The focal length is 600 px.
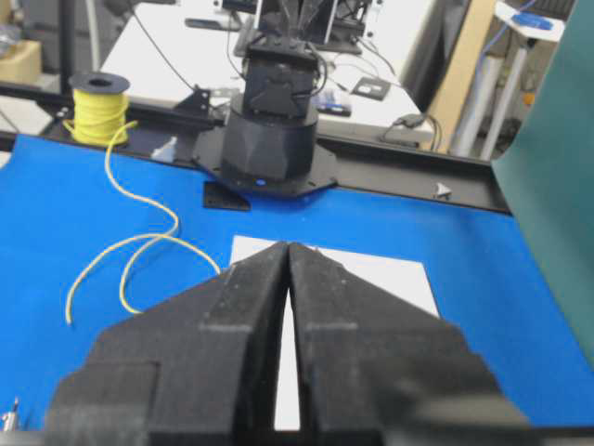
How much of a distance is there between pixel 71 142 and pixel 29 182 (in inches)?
4.63

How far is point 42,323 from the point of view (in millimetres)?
508

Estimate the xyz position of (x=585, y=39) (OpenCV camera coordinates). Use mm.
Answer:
(291, -192, 601)

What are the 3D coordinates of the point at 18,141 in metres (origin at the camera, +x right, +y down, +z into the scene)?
(-0.360, -0.118, 0.789)

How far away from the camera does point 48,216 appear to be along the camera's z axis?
25.53 inches

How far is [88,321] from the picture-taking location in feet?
1.700

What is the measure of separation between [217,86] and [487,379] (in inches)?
43.85

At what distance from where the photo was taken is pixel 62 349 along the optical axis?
0.487 metres

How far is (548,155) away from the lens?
0.669 meters

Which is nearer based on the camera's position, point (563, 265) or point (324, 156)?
point (563, 265)

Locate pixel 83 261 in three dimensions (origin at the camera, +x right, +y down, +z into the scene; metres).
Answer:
(-0.205, 0.029, 0.588)

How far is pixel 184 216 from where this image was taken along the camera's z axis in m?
0.694

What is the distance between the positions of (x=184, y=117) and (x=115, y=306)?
0.427 m

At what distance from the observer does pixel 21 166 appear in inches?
28.91

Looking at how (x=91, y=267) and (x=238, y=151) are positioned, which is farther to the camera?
(x=238, y=151)

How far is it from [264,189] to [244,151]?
4.9 cm

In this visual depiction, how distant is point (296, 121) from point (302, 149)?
1.47 inches

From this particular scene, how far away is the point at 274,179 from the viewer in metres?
0.727

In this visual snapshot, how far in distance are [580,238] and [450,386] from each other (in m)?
0.593

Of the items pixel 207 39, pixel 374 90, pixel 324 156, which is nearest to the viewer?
pixel 324 156

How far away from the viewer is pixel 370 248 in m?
0.700

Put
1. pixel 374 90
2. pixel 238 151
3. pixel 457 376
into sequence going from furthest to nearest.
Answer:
1. pixel 374 90
2. pixel 238 151
3. pixel 457 376
